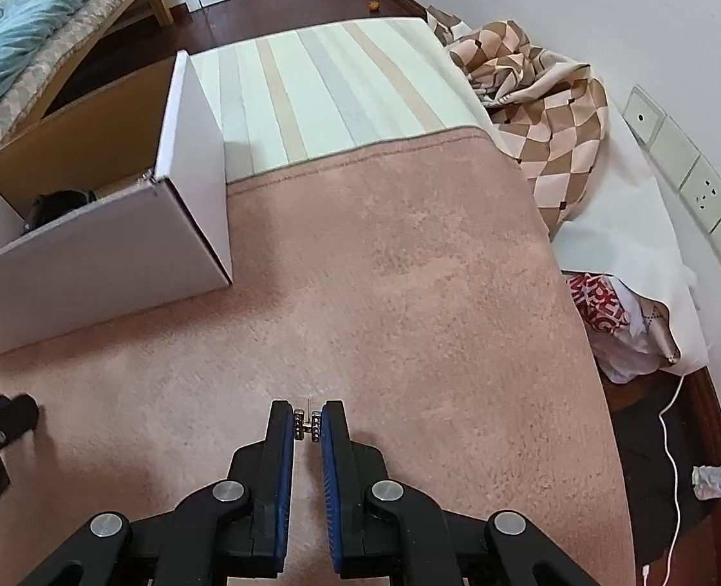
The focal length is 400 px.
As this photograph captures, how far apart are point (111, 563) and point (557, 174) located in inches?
24.93

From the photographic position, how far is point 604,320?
0.46 meters

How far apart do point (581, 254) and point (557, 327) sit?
430mm

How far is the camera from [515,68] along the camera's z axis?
1.920ft

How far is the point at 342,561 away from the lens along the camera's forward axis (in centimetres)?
6.0

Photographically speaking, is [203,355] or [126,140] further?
[126,140]

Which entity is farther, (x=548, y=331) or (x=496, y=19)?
(x=496, y=19)

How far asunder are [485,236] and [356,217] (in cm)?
6.4

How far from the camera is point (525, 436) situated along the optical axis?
135 mm

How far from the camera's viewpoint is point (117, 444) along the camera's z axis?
0.14 m

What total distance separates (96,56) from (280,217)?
2.46 metres

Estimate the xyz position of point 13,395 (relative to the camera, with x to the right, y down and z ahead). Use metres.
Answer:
(-0.192, 0.056, 0.153)

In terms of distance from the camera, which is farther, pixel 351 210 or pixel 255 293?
pixel 351 210

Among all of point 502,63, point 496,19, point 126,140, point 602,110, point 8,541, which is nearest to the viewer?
point 8,541

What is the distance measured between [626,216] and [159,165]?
0.63 metres

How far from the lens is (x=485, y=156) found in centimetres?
21.2

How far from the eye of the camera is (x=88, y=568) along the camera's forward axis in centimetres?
4.2

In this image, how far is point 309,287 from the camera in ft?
0.57

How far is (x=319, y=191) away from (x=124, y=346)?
0.13 metres

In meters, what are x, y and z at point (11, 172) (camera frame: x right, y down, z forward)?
(-0.233, -0.089, 0.184)

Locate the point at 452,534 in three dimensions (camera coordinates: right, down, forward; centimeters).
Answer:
(2.0, 4.7, 6.7)

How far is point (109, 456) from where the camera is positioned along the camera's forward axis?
13.7 cm

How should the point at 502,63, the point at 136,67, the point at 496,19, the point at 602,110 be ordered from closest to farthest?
1. the point at 602,110
2. the point at 502,63
3. the point at 496,19
4. the point at 136,67
